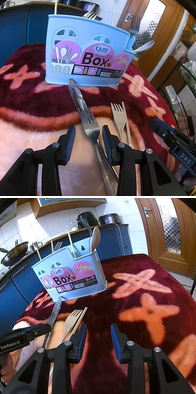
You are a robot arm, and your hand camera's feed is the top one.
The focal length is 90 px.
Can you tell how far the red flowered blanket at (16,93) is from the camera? ~12.6 cm.
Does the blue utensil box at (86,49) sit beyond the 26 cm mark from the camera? No.
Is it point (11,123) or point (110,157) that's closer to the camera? Point (110,157).
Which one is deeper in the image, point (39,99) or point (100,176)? Point (39,99).
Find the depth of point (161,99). ~30.1 cm.
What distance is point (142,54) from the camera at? ~128.0 cm.
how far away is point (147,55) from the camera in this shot ~125.4 cm.
